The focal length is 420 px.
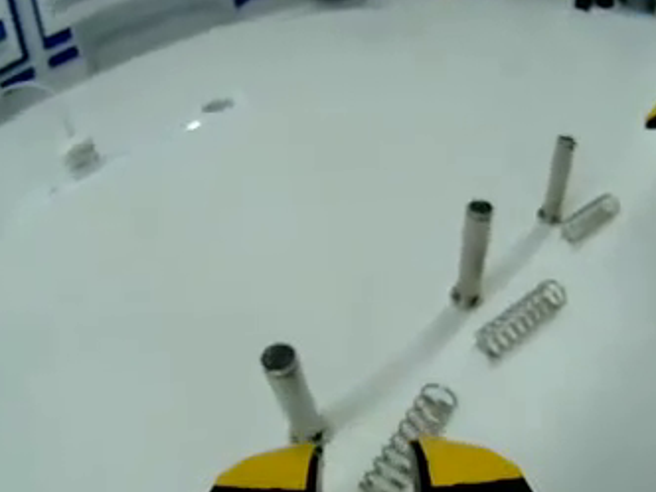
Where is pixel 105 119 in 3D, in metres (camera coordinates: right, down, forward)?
(-0.311, -0.174, 0.508)

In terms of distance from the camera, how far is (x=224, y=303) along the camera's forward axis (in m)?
0.22

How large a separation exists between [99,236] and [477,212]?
26.9 centimetres

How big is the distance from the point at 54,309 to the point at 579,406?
0.31m

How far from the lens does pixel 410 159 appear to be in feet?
1.04

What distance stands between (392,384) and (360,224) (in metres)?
0.12

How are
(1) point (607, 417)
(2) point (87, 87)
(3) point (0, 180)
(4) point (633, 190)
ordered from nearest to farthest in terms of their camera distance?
1. (1) point (607, 417)
2. (4) point (633, 190)
3. (3) point (0, 180)
4. (2) point (87, 87)

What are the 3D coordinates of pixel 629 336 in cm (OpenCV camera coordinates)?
(15.1, 4.6, 16.8)

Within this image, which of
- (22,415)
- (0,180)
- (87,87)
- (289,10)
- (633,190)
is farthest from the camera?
(289,10)

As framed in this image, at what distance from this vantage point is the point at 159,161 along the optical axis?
372 millimetres

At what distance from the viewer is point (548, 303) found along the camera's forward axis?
0.627 ft

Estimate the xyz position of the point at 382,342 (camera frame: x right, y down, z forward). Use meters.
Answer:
(0.025, 0.045, 0.193)

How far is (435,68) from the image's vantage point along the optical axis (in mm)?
487

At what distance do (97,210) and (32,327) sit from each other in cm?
12.7

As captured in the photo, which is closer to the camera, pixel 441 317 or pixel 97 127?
pixel 441 317

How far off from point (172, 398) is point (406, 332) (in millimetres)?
116

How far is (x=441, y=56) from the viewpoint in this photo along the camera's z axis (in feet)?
1.74

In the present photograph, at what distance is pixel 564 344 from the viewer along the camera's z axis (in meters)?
0.17

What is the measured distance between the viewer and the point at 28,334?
0.723ft

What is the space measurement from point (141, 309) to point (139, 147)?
9.66 inches

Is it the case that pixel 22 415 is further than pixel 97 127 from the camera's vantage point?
No

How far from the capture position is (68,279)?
257 mm

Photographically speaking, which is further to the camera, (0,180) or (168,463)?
(0,180)
